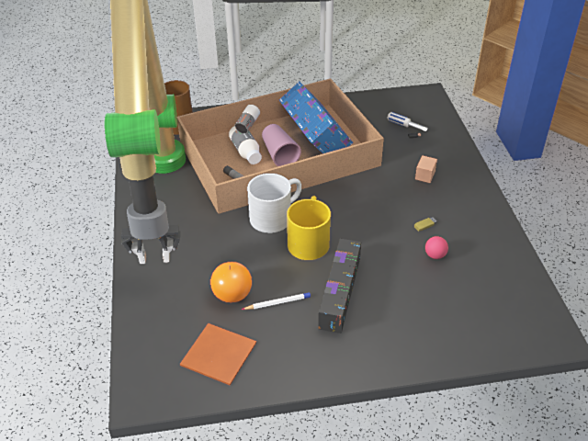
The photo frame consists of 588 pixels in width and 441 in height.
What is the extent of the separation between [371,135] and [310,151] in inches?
5.63

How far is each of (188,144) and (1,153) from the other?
4.859 ft

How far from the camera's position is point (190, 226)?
1481mm

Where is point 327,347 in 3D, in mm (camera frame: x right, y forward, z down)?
(58, 1258, 218)

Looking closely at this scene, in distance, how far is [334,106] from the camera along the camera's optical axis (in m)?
1.752

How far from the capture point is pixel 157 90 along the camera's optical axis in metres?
1.449

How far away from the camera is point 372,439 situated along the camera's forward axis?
1.890 m

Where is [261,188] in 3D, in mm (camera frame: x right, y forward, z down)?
(-66, 1488, -64)

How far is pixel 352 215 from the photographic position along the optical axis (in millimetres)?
1500

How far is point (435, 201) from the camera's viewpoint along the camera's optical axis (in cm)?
152.8

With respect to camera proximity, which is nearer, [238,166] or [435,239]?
[435,239]

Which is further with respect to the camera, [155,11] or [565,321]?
[155,11]

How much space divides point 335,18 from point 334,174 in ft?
7.011

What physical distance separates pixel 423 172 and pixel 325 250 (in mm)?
304

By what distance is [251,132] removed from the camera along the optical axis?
1.705m

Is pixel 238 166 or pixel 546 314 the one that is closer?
pixel 546 314

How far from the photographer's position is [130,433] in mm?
1163
